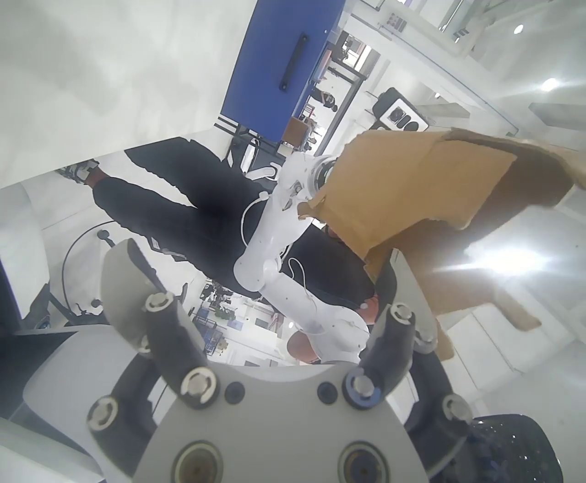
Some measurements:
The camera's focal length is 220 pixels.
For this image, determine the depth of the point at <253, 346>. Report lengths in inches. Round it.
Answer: 201 in.
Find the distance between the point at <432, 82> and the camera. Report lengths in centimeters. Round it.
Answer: 456 cm.
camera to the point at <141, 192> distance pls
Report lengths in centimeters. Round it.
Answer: 76 cm.
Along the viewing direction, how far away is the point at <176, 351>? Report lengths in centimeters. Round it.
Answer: 7 cm.
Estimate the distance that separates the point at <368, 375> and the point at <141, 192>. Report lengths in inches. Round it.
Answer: 36 in.
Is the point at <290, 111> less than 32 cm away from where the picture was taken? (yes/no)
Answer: No.
